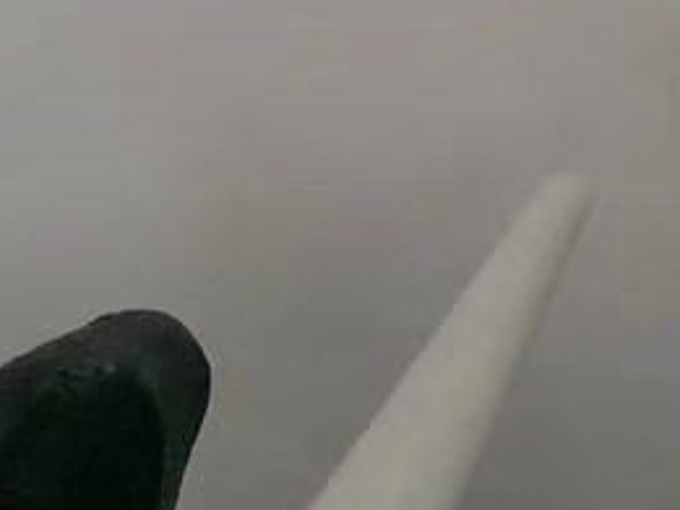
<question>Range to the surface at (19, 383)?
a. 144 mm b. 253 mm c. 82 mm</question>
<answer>c</answer>
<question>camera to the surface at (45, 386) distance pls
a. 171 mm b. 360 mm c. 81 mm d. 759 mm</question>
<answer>c</answer>
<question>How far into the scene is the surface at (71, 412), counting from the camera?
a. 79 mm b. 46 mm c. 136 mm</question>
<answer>a</answer>
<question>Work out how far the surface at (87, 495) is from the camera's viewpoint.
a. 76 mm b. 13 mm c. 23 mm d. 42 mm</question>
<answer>a</answer>
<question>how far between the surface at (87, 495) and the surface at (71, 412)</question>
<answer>6 mm</answer>
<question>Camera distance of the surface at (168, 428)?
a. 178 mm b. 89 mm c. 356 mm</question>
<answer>b</answer>
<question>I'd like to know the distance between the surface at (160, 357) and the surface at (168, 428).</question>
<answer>6 mm</answer>
